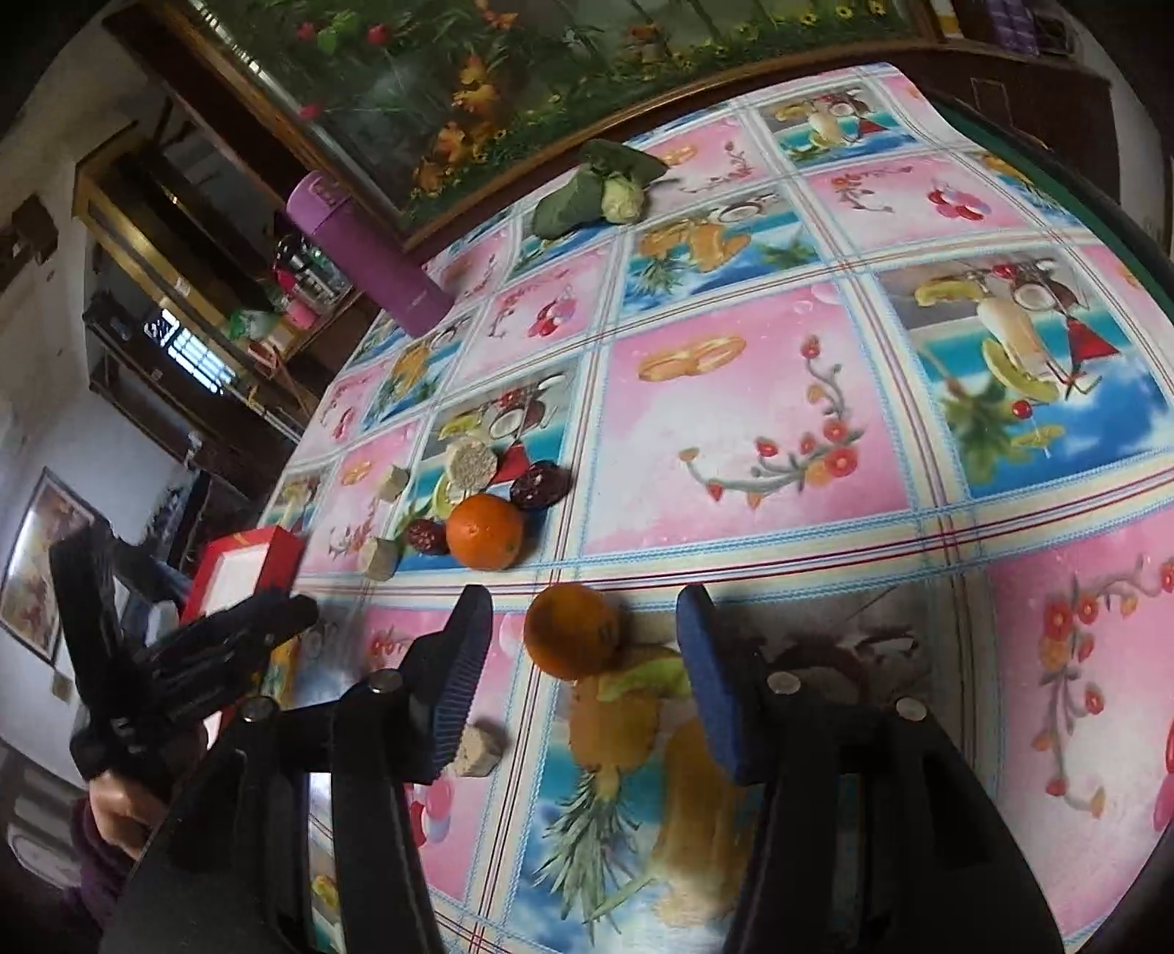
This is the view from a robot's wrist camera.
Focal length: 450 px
If every pixel's y is replaced by the image height minus y, which side of the purple flask does the dark round fruit at (544,485) land on, right or left?
right

Counting pixel rows from the top of the image, which of the purple flask or the dark round fruit at (544,485) has the lower row index?
the purple flask

Pulling a string tight with the purple flask as the anchor and the dark round fruit at (544,485) as the far end, which way does it stretch in the image, left or right?
right

A rope from the camera is just long enough to reach the purple flask. Would it reach the dark round fruit at (544,485) too?
yes

In the OpenGL convention, where the camera looks down the negative z axis, which object has a z value nearer to zero, the dark round fruit at (544,485) or the purple flask?
the dark round fruit

